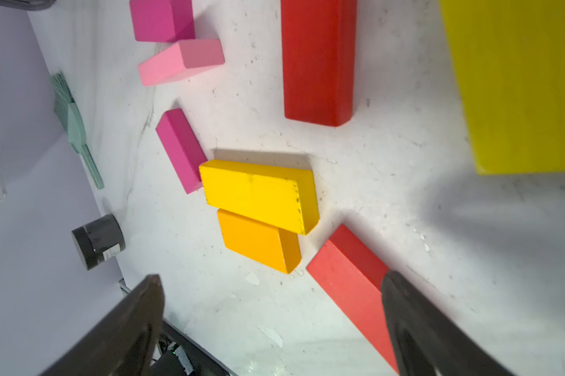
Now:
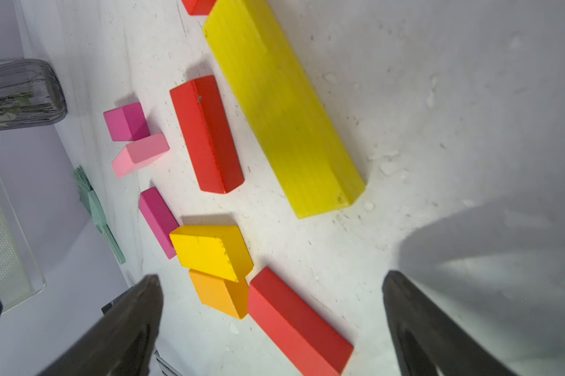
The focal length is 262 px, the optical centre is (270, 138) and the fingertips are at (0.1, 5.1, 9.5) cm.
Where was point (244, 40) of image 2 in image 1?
out of view
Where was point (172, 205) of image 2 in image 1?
[202, 133]
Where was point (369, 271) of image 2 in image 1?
[535, 256]
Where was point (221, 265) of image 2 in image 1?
[284, 212]
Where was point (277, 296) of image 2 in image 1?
[360, 259]
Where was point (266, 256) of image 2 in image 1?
[346, 211]
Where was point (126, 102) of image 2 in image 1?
out of view
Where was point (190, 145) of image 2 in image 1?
[290, 55]
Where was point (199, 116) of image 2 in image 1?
[329, 12]
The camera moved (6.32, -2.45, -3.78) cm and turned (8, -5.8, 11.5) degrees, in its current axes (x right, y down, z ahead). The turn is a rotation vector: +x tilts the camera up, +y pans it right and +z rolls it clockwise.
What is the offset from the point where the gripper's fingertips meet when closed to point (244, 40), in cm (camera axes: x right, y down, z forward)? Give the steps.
Same point in image 1: out of view, so can't triangulate
Estimated depth ≈ 10.1 cm
Right of the camera ≈ -1.0 cm
Down from the camera ≈ -3.5 cm
Offset = (right, down, depth) − fingertips = (-1.0, -3.5, 10.1) − (0.1, 5.1, 9.5) = (-1.1, -8.6, 0.6) cm
Between the fingers? no
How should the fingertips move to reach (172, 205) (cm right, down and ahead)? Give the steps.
Same point in image 1: (202, 133)
Lens distortion: small
Without the rotation = (202, 133) rotated by (-8, 5.8, -11.5) degrees = (233, 180)
Shift in x = 233 − 172 = 61 px
Pixels from centre = 233 − 270 = -37 px
Depth = (focal length × move right − pixels from centre × move ahead) ÷ shift = (262 × 6.32 − (-37) × (-3.78)) ÷ 61 = (1655.84 − 139.86) ÷ 61 = 1515.98 ÷ 61 = 24.9 cm
Right of the camera ≈ -9.3 cm
Down from the camera ≈ 5.9 cm
Offset = (right, down, depth) − fingertips = (-9.3, 5.9, 24.9) − (0.1, 5.1, 9.5) = (-9.4, 0.8, 15.4) cm
Between the fingers? no
